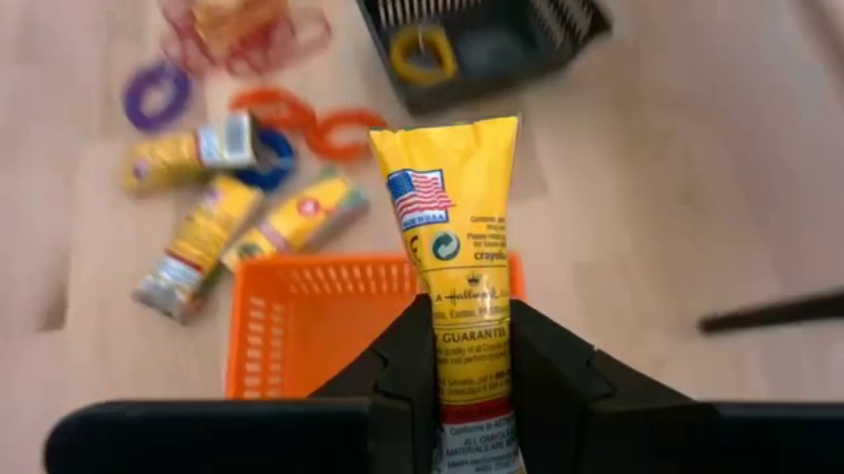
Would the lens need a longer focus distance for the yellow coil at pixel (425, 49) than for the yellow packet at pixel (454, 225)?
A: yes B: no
A: yes
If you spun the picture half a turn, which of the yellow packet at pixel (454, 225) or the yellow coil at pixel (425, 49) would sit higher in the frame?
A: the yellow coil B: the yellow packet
B: the yellow packet
